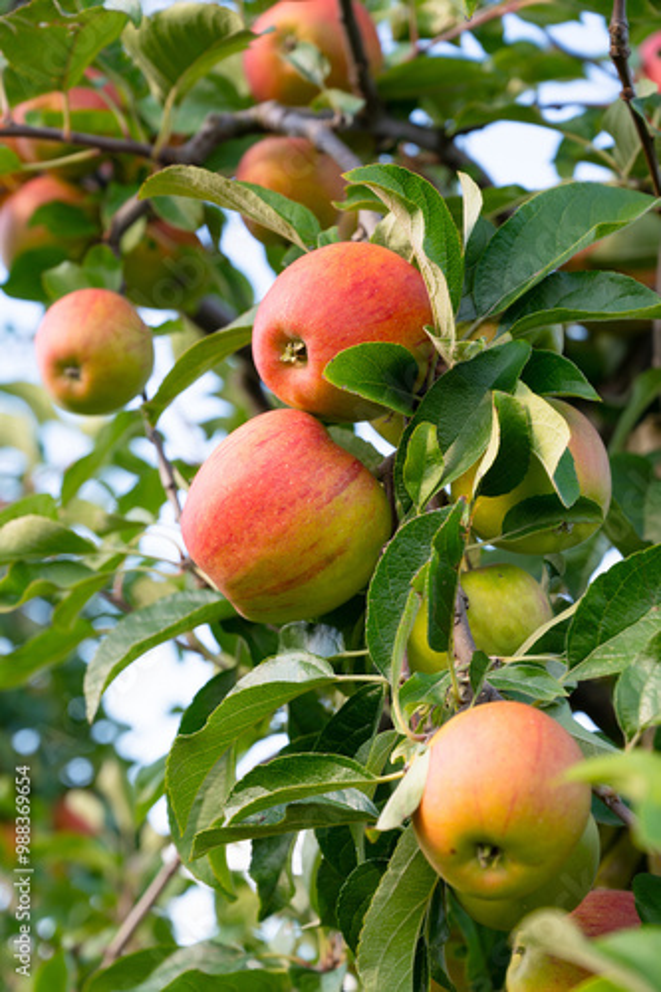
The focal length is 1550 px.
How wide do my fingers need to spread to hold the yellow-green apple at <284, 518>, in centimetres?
Approximately 7.1 centimeters.

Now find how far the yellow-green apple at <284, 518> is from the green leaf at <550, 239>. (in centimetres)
Approximately 13.6 centimeters.

